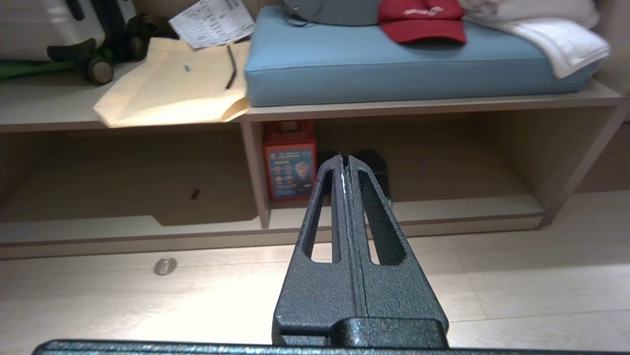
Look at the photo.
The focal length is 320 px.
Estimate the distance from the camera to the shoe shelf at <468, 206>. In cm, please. 92 cm
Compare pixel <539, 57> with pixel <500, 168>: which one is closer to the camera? pixel <539, 57>
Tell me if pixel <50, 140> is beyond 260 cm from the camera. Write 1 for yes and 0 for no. 0
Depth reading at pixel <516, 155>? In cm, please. 101 cm
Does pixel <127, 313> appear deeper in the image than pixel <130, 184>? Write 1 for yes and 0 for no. 0
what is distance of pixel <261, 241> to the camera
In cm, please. 91 cm
